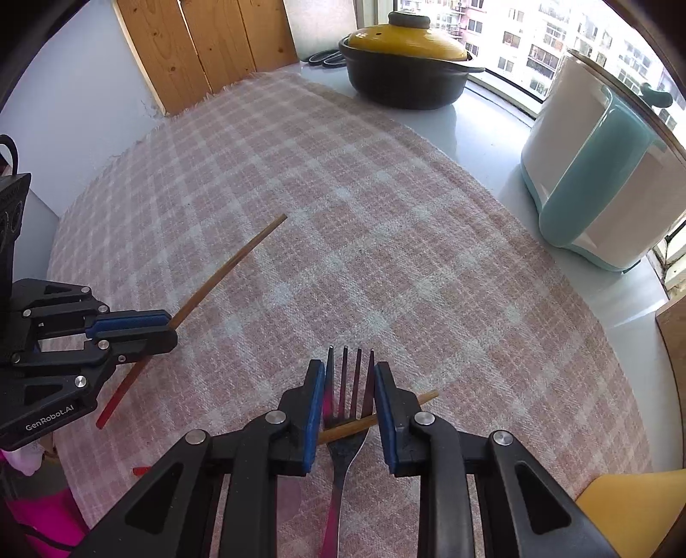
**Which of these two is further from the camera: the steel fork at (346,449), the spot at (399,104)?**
the spot at (399,104)

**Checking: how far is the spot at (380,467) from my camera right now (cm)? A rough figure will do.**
about 12cm

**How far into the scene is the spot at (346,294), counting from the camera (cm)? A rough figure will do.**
about 16cm

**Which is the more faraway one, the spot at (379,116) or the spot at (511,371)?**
the spot at (379,116)

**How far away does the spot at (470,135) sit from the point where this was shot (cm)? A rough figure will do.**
about 23cm

